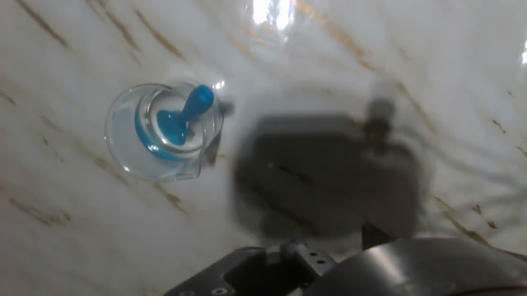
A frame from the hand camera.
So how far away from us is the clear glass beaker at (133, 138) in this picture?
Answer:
36.6 cm.
